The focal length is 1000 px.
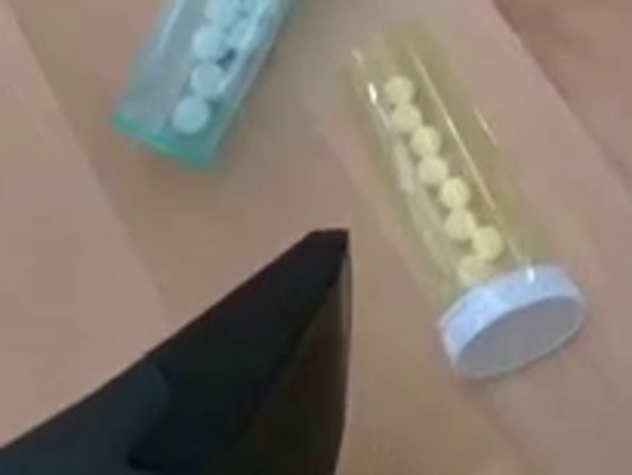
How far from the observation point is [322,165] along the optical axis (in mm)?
211

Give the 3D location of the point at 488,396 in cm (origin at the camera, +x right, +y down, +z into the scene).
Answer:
(3.4, 3.0, 19.3)

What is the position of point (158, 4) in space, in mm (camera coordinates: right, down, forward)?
(-36, -54, 230)

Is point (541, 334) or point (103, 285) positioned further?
point (103, 285)

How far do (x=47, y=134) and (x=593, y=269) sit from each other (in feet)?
0.406

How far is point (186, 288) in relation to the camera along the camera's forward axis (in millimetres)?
212

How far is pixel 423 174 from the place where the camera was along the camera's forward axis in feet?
0.672

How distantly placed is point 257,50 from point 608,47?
0.074m

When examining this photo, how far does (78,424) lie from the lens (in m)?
0.069

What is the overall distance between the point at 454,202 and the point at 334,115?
33 millimetres

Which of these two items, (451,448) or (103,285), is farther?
(103,285)

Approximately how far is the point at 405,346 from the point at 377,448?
0.065ft

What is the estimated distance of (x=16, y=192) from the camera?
227 mm

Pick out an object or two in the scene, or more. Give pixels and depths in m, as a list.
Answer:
- yellowish vial (454, 195): 0.202 m

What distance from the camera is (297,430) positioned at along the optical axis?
83mm

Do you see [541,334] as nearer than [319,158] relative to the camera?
Yes

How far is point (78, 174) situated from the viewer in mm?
224

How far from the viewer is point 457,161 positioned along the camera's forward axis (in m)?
0.204
